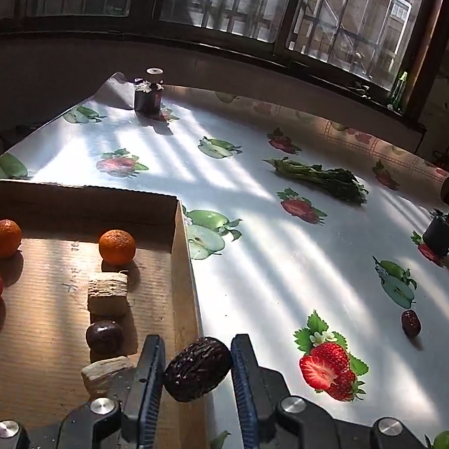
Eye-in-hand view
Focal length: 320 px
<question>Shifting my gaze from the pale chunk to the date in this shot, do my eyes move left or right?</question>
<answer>Right.</answer>
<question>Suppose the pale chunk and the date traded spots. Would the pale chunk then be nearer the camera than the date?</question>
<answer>Yes.</answer>
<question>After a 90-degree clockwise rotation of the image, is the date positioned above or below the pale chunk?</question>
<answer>Below.</answer>
